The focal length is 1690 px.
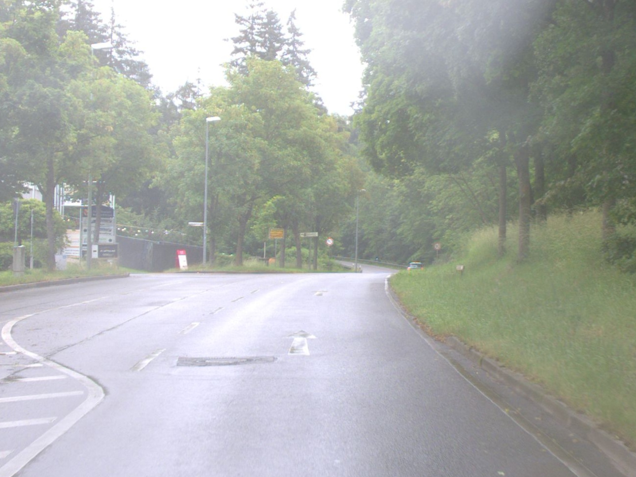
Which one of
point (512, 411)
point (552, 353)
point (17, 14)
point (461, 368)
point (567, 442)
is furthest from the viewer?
point (17, 14)

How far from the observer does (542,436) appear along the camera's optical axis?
40.4 ft

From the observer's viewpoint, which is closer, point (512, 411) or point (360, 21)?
point (512, 411)

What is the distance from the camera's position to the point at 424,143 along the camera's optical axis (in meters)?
59.6

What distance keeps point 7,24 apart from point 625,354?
2879 cm

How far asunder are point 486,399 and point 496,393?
0.51 metres

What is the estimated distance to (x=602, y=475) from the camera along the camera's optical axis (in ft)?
33.6

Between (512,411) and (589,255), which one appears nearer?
(512,411)

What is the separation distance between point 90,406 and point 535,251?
28558 millimetres

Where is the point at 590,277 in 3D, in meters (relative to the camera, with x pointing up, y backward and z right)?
(-0.76, -32.97, 5.33)

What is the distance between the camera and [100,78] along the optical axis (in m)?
48.8

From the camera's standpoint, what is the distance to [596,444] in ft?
37.0

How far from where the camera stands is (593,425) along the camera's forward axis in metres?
11.8

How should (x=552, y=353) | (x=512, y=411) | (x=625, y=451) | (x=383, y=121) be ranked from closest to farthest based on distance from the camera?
(x=625, y=451)
(x=512, y=411)
(x=552, y=353)
(x=383, y=121)

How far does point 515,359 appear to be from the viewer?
1711 centimetres

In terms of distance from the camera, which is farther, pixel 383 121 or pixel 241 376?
pixel 383 121

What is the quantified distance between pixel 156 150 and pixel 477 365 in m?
49.8

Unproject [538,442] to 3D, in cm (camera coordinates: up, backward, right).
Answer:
(-145, -1211, 158)

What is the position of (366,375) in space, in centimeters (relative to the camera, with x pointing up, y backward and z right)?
(-142, -1764, 51)

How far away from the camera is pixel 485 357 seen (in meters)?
18.4

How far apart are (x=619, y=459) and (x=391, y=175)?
51.7 metres

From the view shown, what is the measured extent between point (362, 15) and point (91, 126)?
11176 mm

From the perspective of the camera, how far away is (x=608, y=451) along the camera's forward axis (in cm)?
1089
